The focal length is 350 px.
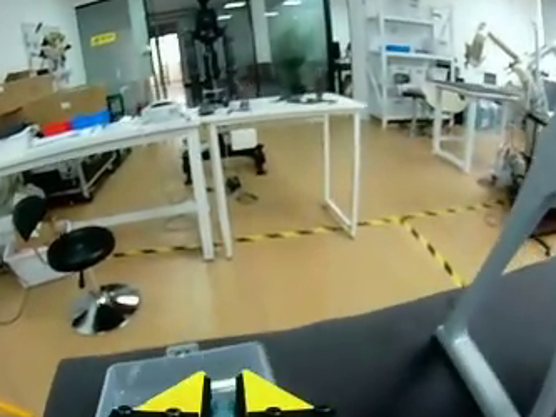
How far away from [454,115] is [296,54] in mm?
2644

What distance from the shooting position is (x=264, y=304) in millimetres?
1528

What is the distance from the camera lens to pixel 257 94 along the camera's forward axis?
18.299 feet

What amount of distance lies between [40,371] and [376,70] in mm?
4667

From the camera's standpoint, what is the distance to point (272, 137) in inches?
160.09

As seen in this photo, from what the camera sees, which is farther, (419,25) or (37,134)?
(419,25)

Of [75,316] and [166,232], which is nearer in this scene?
[75,316]

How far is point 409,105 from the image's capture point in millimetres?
4329

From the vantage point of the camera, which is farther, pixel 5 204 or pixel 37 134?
pixel 5 204

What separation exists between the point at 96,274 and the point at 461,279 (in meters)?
1.947

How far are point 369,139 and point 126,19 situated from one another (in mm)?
4081

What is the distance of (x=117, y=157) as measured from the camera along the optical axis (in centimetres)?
358.0

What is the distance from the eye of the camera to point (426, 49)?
425.3 cm

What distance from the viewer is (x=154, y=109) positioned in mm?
1515

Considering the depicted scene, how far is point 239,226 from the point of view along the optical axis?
7.148 ft

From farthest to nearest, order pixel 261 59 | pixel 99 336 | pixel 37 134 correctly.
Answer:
pixel 261 59 > pixel 37 134 > pixel 99 336

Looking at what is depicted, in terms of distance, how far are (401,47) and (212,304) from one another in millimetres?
3995

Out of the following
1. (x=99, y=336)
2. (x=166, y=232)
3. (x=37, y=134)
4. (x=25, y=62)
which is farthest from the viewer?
(x=25, y=62)

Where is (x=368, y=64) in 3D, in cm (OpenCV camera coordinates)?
(125.2, -193.4, 439.3)

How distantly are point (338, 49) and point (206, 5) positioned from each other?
3.434 m

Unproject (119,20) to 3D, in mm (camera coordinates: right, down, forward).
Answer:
(-2349, -3058, 4644)

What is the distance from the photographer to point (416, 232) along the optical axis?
2.025 m

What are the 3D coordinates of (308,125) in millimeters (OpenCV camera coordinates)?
(406, -1069, 4518)
